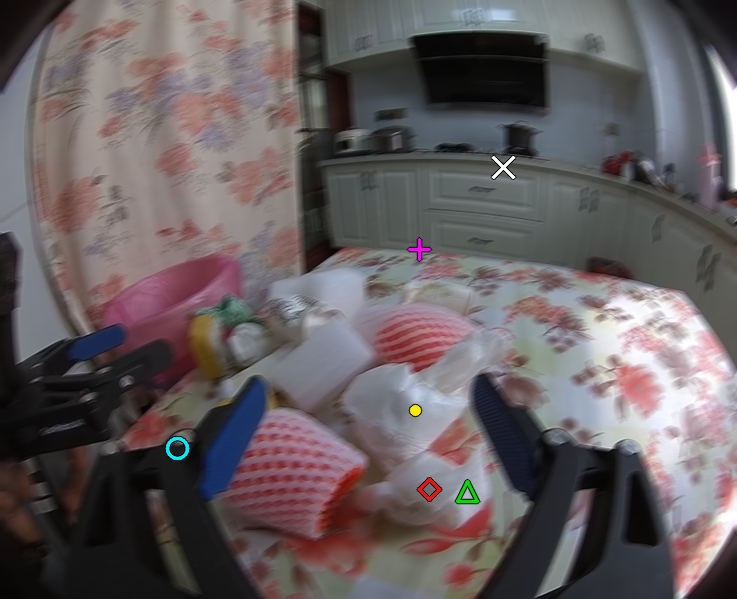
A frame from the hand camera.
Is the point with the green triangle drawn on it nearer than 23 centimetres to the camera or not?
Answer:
yes
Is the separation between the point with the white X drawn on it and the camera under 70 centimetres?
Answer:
no
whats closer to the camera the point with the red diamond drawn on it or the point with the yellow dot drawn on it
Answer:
point with the red diamond drawn on it
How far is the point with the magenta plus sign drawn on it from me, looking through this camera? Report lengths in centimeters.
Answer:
190.4
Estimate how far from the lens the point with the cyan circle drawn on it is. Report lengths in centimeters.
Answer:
6.1
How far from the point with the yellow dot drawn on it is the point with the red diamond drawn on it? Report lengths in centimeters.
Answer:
5.9
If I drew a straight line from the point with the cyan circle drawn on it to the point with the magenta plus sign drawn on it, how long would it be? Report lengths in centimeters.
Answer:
192.9
